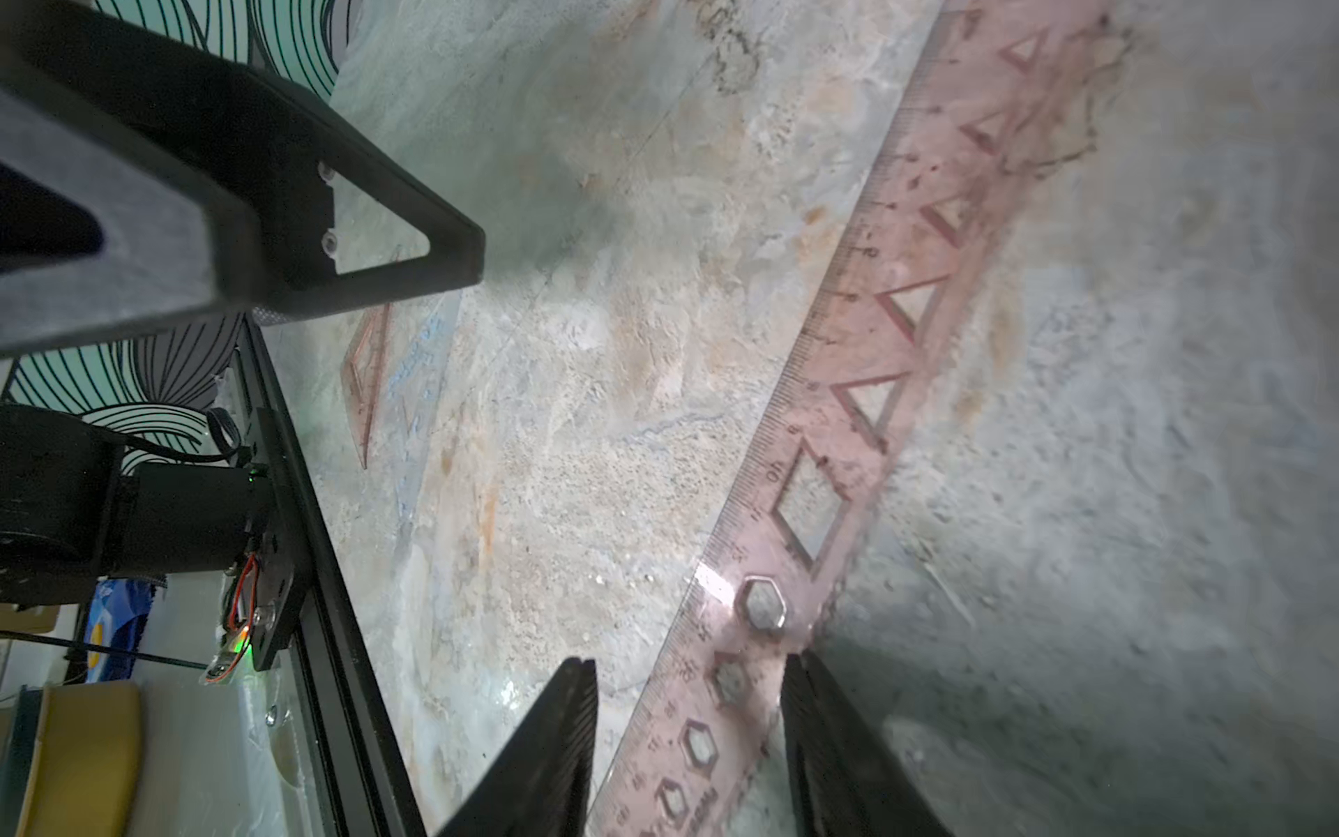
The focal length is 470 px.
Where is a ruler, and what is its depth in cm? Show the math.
Location: (1006, 62)
Edge pixels: (777, 387), (903, 442)
Size in pixels = √((903 - 777)² + (442 - 387)²) = 137 px
Actual size ≈ 2.9 cm
Distance from the camera = focal length · actual size / size in pixels = 470 · 2.9 / 137 = 9.9 cm
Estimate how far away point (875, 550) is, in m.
0.093
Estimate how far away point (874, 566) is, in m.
0.093
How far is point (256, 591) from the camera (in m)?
0.285
